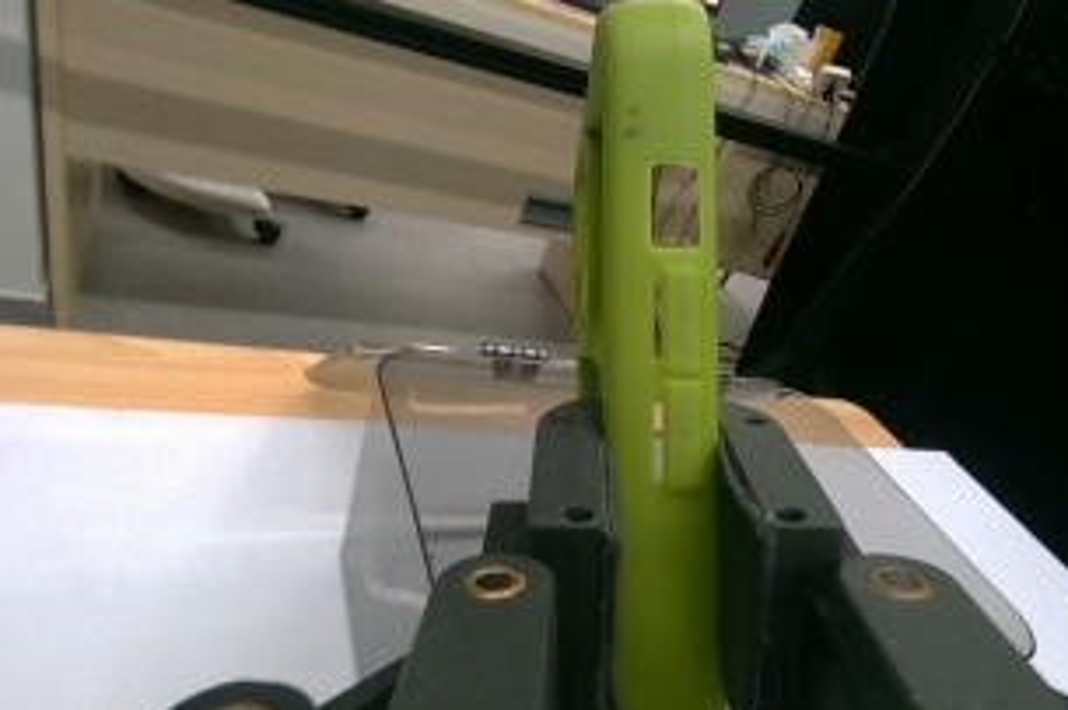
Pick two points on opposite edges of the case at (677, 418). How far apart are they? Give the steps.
Actual size ≈ 1.5 cm
Endpoints: (602, 420), (721, 418)
Size in the image = √((721 − 602)² + (420 − 418)²) = 119 px
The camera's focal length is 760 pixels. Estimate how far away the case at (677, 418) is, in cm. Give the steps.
Distance from the camera = focal length × actual size / size in the image = 760 × 1.5 / 119 = 9.6 cm
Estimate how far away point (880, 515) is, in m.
0.34
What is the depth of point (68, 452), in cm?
33.1
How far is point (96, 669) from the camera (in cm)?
25.9
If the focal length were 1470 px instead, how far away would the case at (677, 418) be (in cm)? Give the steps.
Distance from the camera = focal length × actual size / size in the image = 1470 × 1.5 / 119 = 18.5 cm
